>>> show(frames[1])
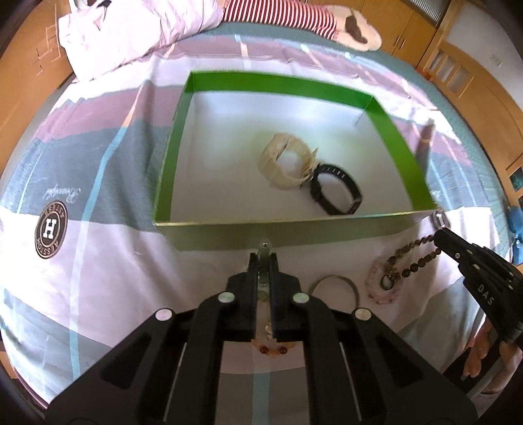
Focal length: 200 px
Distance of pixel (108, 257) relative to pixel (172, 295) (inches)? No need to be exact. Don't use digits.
Three inches.
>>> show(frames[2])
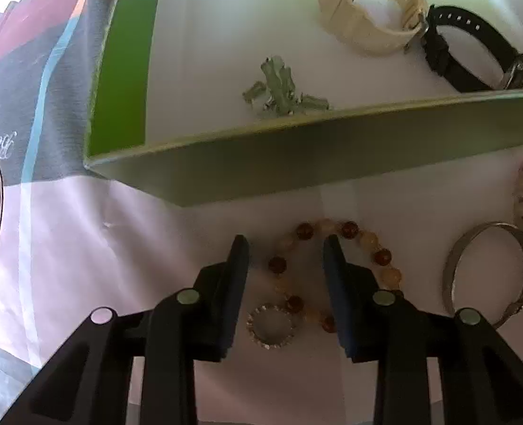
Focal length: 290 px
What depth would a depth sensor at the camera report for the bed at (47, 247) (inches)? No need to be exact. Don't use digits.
Six inches.
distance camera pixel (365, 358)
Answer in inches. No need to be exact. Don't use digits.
Three inches.
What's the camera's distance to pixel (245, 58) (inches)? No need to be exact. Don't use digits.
Six inches.
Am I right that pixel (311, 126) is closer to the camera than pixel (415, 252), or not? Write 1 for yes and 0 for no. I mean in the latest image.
1
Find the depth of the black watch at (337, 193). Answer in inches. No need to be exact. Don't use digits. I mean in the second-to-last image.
Nine inches.
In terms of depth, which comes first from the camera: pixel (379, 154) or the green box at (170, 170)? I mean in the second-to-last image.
The green box at (170, 170).
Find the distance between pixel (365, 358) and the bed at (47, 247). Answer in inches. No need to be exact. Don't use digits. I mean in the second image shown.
Seven inches.
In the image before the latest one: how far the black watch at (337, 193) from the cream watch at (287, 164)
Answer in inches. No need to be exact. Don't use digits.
Three inches.
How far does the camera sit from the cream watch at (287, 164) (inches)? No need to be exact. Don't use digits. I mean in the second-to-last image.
Ten inches.
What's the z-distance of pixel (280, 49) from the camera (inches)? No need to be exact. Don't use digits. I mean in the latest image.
Six inches.
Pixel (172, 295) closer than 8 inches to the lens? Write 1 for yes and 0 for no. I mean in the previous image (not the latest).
1
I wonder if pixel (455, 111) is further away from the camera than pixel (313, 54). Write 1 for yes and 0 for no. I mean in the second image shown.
0
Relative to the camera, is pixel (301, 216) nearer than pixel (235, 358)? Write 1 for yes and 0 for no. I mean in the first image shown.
0
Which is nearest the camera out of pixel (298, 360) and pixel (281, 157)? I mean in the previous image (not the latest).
Pixel (298, 360).
